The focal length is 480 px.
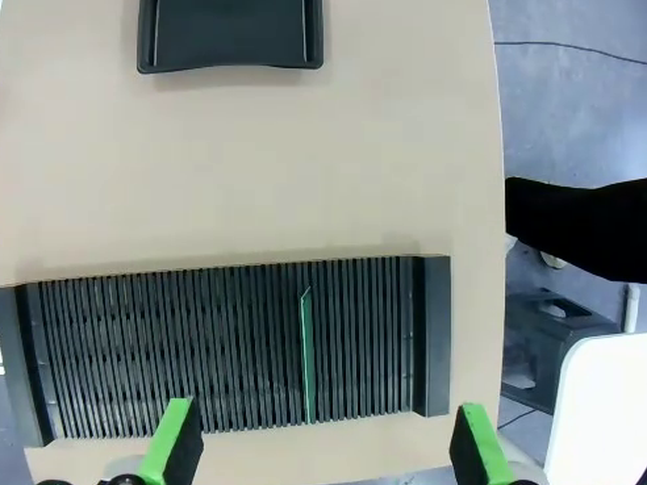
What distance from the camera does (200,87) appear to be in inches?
18.59

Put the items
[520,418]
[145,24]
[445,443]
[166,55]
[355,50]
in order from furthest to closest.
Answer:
[520,418], [445,443], [355,50], [166,55], [145,24]

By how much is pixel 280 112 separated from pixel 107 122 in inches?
7.35

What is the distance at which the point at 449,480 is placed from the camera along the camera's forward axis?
1.514 meters

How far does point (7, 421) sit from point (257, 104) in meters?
1.461

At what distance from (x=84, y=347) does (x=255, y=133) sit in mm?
289

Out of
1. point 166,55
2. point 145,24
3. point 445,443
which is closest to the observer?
point 145,24

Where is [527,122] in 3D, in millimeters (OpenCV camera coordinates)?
(701, -421, 1487)

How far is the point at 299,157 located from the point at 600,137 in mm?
1538

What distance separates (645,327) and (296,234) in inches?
72.16

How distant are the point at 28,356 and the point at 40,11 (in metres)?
0.391

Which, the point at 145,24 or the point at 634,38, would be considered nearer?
the point at 145,24

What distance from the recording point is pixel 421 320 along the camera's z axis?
0.487 meters

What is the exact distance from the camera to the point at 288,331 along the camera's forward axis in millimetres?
479

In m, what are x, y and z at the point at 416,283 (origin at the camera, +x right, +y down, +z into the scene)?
(0.099, 0.043, 0.494)

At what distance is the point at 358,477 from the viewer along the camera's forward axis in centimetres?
52.1

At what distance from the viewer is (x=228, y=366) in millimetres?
469

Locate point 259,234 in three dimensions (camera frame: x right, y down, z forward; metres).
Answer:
(-0.067, -0.009, 0.491)

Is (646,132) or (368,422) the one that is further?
(646,132)

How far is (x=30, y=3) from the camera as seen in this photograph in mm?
428

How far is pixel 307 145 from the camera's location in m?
0.495

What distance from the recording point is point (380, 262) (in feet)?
1.612

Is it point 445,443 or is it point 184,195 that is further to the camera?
point 445,443
